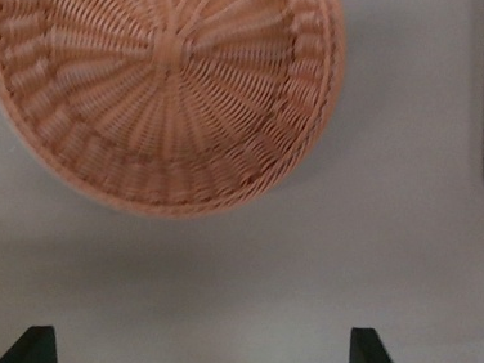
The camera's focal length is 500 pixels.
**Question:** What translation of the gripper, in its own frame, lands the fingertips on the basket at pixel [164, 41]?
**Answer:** Left 2.2 inches, up 4.8 inches, forward 11.9 inches

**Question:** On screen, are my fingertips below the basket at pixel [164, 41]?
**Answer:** Yes

